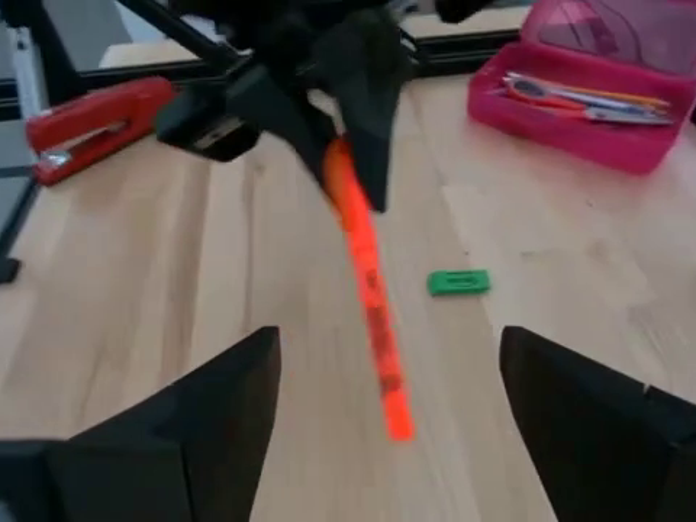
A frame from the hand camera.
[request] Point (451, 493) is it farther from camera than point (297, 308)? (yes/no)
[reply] no
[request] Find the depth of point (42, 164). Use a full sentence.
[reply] In camera coordinates, point (42, 164) has a depth of 50.1 cm.
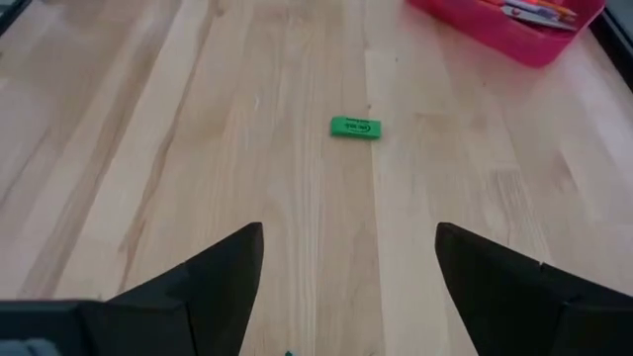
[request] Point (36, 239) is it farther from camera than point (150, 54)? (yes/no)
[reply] no
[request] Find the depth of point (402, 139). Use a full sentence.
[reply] In camera coordinates, point (402, 139) has a depth of 30.9 cm.
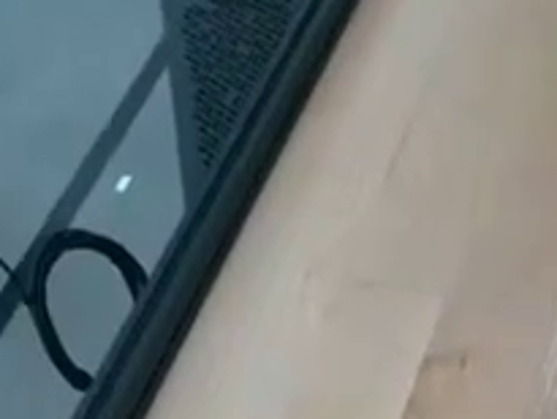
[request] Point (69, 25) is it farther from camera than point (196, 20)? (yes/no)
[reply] yes
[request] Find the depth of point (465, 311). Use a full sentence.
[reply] In camera coordinates, point (465, 311) has a depth of 34.6 cm.
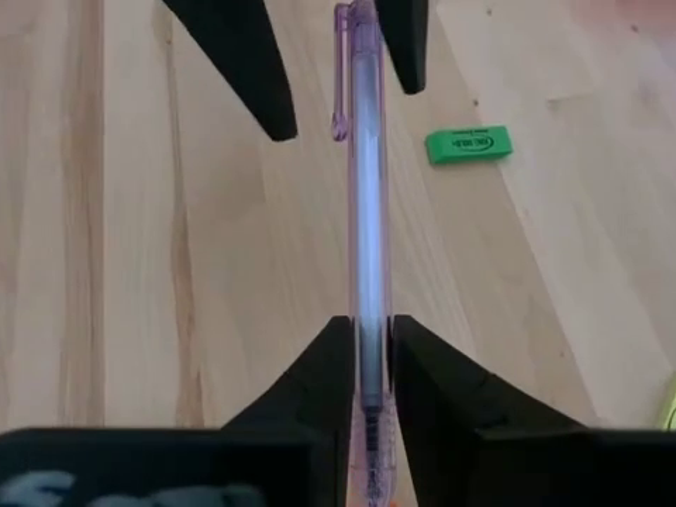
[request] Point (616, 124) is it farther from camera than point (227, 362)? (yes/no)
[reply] yes
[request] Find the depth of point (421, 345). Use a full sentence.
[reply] In camera coordinates, point (421, 345) has a depth of 8.8 cm.
